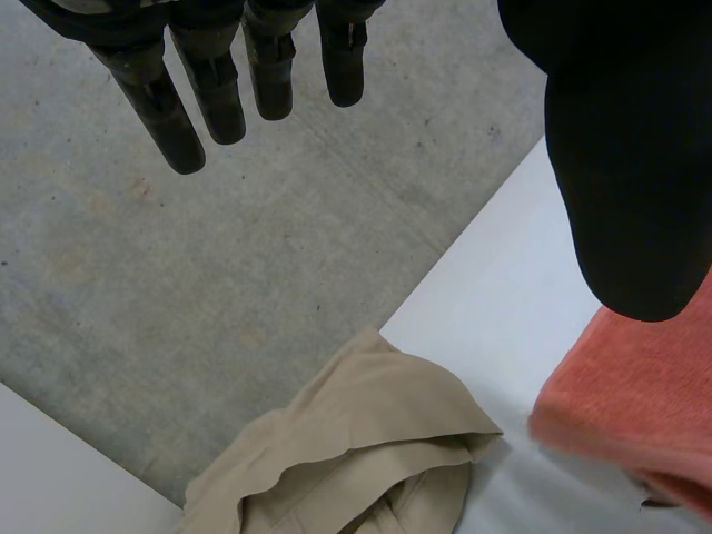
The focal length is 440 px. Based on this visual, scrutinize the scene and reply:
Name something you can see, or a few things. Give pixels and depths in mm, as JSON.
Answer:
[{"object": "beige garment", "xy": [356, 456], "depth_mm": 288}]

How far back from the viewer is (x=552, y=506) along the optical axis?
0.25 metres

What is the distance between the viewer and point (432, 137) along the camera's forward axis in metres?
0.72

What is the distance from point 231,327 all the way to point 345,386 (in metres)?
0.34

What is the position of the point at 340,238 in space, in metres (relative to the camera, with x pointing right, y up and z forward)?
(-0.025, 0.051, 0.693)

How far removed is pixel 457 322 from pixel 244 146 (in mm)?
406

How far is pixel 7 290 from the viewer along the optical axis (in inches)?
23.33

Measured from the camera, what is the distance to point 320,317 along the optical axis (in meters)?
0.69

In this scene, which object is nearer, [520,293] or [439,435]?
[439,435]

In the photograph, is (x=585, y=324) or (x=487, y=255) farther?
(x=487, y=255)

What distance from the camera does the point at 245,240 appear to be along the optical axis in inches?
25.98

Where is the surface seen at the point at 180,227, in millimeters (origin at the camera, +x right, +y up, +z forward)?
(-258, 63, 638)

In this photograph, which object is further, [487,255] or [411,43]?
[411,43]

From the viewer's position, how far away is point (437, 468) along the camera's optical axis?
289 mm

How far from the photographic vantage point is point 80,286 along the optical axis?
61.2 cm

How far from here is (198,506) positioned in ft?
1.67

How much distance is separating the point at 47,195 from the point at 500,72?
72.6cm

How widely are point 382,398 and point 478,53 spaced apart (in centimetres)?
64.5
